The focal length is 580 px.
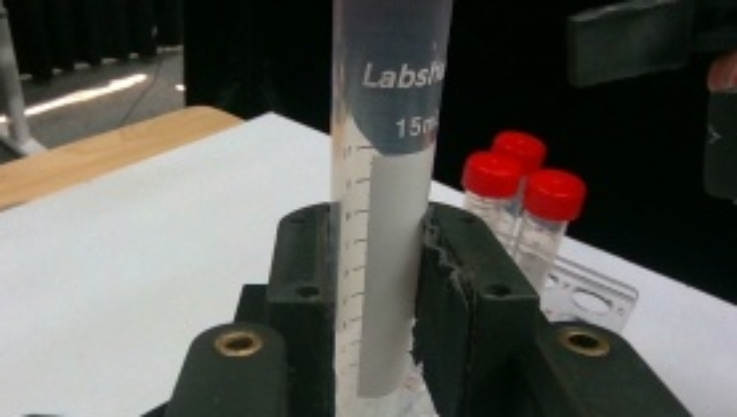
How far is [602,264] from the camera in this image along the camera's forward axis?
41.0 cm

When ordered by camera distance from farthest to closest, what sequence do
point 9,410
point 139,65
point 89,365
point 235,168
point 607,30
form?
point 139,65 → point 235,168 → point 89,365 → point 9,410 → point 607,30

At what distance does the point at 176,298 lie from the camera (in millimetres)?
317

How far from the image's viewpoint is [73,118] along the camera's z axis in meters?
1.827

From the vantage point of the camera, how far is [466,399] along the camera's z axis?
7.0 centimetres

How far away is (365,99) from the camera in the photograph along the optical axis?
0.076 m

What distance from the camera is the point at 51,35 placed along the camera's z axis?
2.034 m

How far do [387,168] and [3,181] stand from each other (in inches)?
17.75

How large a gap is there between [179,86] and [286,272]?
2.262 meters

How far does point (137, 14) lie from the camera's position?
2.276m

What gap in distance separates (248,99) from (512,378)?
146.3 centimetres

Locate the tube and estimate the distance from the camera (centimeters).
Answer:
[389,115], 7.7 centimeters

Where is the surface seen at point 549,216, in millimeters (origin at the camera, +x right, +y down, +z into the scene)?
(65, 3, 214)

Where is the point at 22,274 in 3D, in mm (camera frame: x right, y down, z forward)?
(-199, 38, 315)

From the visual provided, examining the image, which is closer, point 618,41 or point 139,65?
point 618,41

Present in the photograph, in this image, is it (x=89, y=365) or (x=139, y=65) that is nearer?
(x=89, y=365)

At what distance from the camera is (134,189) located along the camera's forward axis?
40.9cm

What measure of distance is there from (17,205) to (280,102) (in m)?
1.081
